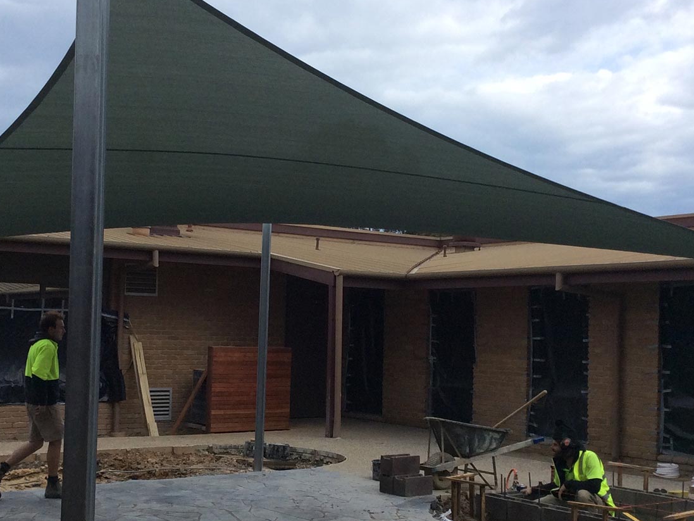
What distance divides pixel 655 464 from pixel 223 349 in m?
6.25

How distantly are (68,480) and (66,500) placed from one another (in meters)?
0.06

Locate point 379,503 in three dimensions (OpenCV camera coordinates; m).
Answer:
(0.29, 2.15, 7.52)

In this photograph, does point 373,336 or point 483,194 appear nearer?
point 483,194

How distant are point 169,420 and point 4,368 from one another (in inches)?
110

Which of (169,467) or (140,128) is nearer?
(140,128)

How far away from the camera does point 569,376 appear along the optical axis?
12.4m

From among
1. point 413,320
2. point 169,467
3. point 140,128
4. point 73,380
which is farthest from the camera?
point 413,320

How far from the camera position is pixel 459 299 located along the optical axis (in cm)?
1414

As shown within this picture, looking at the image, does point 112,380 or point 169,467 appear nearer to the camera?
point 169,467

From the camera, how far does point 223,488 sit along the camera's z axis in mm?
7806

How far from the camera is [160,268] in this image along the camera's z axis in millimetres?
13125

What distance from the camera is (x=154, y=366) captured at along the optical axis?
12992mm

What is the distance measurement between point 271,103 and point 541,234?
223 cm

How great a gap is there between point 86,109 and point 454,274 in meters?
10.8

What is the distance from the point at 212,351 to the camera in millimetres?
12903

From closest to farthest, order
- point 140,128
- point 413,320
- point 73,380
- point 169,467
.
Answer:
point 73,380, point 140,128, point 169,467, point 413,320

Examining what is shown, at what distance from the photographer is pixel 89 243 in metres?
2.58

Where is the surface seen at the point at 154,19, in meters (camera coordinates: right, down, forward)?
(-1.02, -1.28, 4.53)

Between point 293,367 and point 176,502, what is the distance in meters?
8.94

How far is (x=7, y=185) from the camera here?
4.96 m

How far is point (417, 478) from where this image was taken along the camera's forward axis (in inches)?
315

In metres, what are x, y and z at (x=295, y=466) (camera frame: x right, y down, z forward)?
(-0.71, 2.82, 11.59)
